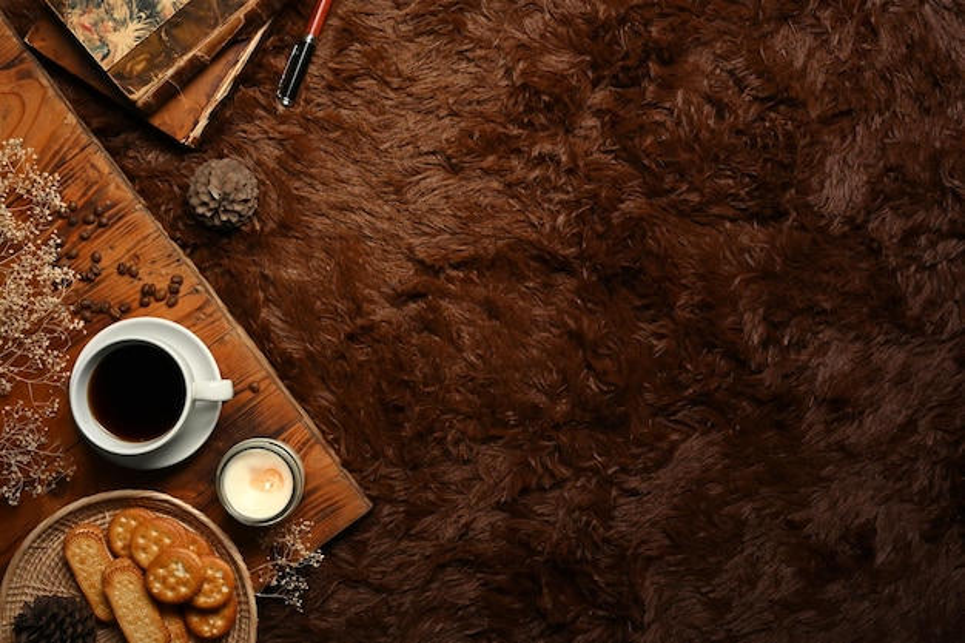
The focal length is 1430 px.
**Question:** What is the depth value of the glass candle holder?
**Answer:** Roughly 1.23m from the viewpoint.

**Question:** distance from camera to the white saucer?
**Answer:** 1.19m.

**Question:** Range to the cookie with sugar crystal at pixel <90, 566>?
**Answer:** Its depth is about 1.20m.

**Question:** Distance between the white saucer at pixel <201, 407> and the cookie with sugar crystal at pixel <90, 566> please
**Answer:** ~0.16m

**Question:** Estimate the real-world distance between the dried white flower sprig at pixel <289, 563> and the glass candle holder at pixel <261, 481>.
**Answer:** Around 0.08m.

